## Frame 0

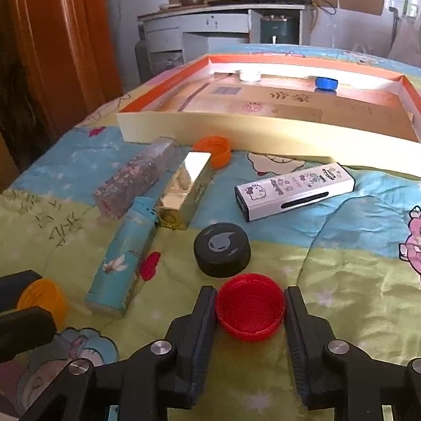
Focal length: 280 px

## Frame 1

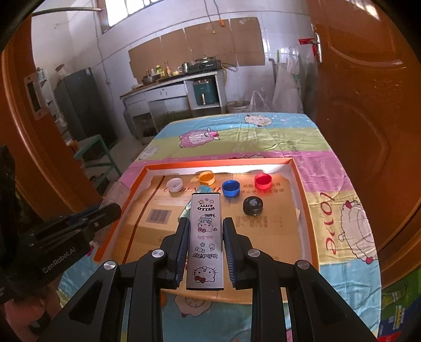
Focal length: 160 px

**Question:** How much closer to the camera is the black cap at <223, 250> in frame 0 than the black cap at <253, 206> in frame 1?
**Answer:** 8.2 cm.

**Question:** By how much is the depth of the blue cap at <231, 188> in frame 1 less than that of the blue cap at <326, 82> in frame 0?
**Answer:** 4.6 cm.

